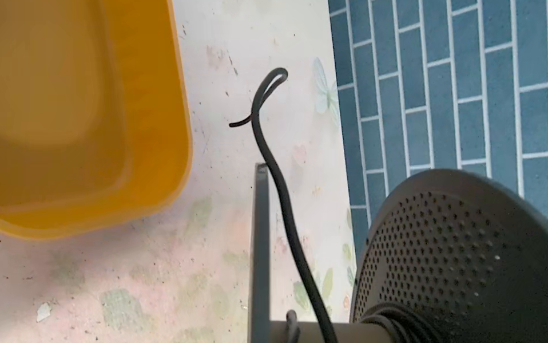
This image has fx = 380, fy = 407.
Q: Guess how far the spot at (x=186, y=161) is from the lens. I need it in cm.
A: 29.8 centimetres
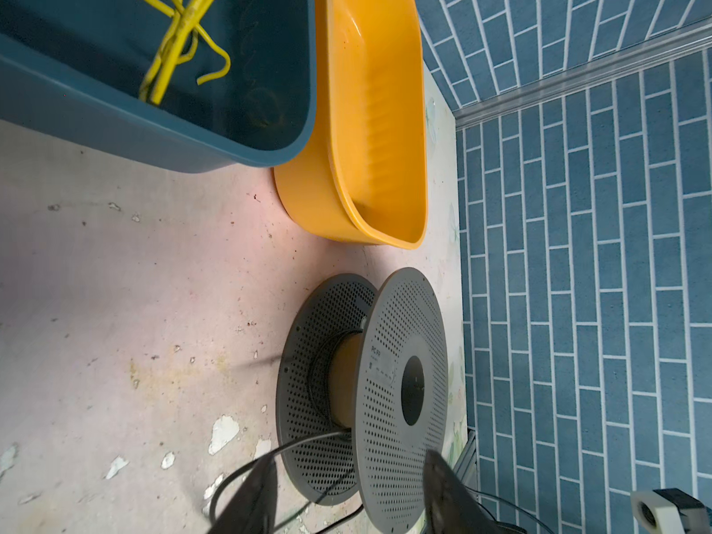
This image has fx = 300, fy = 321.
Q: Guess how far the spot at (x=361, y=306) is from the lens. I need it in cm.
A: 31.3 centimetres
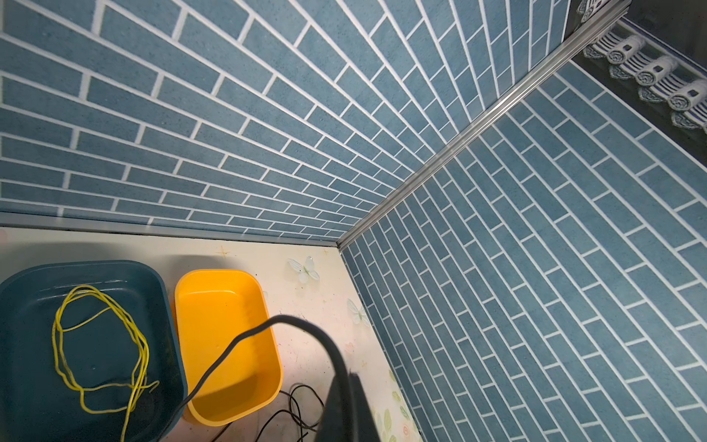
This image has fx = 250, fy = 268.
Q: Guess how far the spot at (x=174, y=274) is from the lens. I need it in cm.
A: 49.1 centimetres
